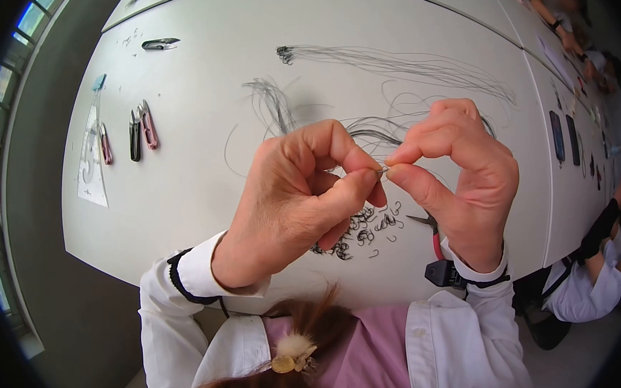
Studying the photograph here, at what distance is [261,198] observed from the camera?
4.52 inches

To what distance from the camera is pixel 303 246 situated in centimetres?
11.6

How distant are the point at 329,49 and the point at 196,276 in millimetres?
329

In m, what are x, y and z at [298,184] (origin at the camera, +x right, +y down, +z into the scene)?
(-0.006, -0.005, 0.121)

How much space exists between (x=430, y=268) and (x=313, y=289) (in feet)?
0.501

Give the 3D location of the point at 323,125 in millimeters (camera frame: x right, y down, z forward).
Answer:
(7, -38, 121)

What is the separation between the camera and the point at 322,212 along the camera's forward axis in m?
0.110

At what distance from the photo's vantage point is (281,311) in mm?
266

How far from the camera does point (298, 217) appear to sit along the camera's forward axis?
0.113m

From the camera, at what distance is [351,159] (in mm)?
122

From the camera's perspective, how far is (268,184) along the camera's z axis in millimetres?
114

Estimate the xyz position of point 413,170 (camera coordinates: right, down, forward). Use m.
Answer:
(0.055, -0.012, 0.110)

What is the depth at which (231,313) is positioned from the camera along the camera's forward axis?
27.9cm

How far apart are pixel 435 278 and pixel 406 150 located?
7.60 inches

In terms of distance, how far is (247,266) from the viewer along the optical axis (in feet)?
0.369
